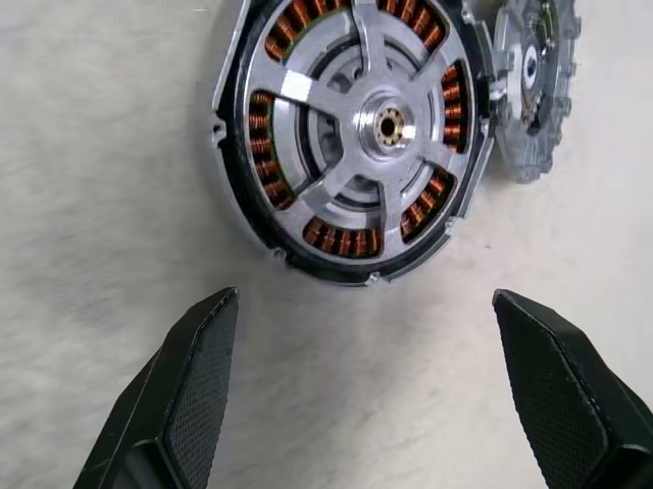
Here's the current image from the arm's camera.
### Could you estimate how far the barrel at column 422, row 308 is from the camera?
I can't tell, because I don't see any barrel.

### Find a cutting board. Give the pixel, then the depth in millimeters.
This photo doesn't show any cutting board.

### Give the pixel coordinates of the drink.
This photo doesn't show any drink.

### Say the depth of the spot at column 123, row 129.
Depth: 91 millimeters.

### Does this frame include the shiny spoked rotor? Answer yes or no.
yes

